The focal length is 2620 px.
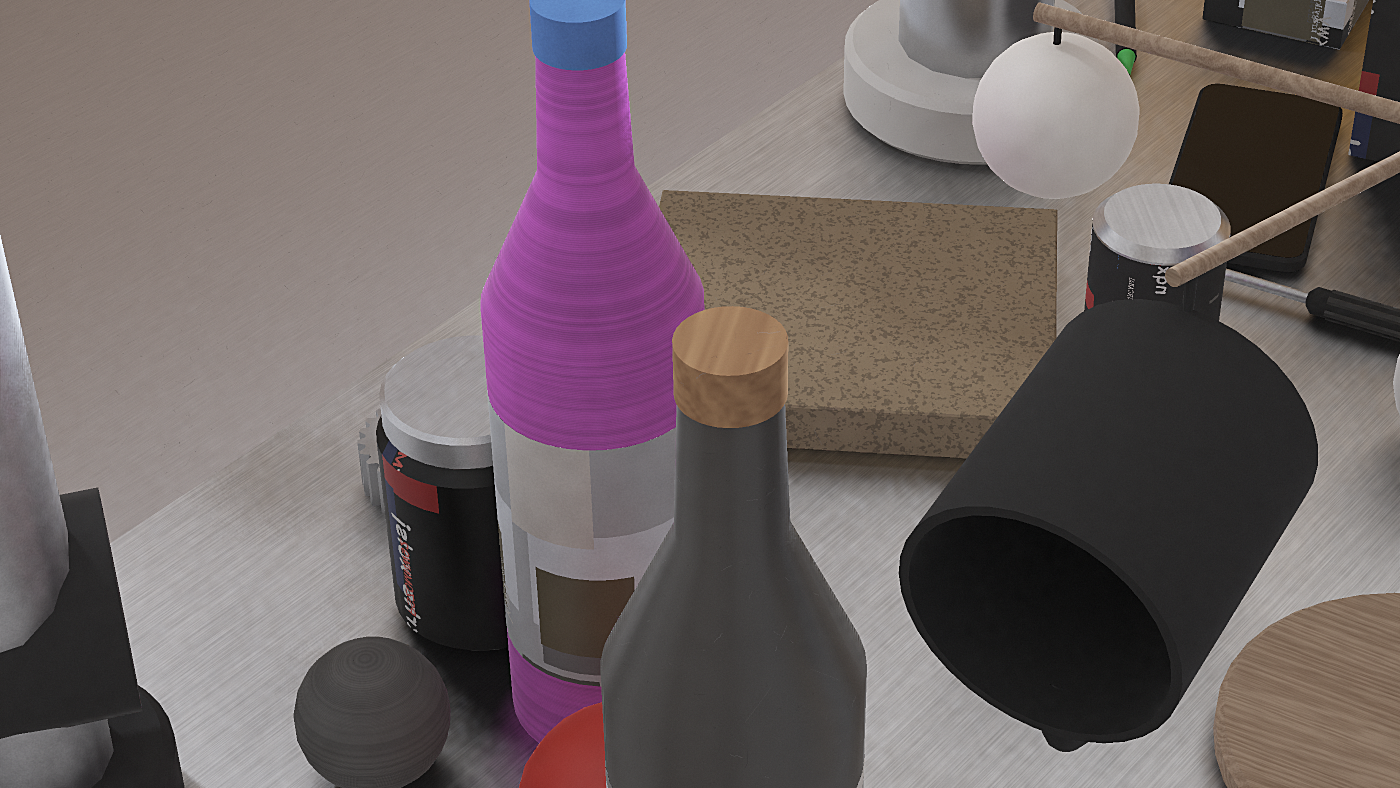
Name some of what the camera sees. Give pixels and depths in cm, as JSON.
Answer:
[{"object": "mug", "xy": [1130, 484], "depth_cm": 65.2}]

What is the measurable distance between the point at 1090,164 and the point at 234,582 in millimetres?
395

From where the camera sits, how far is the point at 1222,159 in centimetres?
127.5

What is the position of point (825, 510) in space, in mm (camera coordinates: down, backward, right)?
(48, -1085, 52)

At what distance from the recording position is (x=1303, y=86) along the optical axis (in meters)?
0.837

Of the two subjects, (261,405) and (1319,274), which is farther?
(261,405)

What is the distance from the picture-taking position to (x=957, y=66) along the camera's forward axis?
1.285 m

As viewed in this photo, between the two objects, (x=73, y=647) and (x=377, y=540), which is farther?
(x=377, y=540)

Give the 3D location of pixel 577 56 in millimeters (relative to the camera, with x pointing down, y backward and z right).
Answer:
(-105, -813, -38)

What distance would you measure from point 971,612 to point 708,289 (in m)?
0.478

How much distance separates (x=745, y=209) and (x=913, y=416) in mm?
168

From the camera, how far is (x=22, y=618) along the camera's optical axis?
0.848 m

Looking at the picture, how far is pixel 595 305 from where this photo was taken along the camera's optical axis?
0.854 metres

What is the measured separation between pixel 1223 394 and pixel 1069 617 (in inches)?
3.23

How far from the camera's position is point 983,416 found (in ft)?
3.594

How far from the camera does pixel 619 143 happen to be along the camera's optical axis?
83.9cm

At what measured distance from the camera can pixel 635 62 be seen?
101.51 inches

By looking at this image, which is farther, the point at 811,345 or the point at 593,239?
the point at 811,345
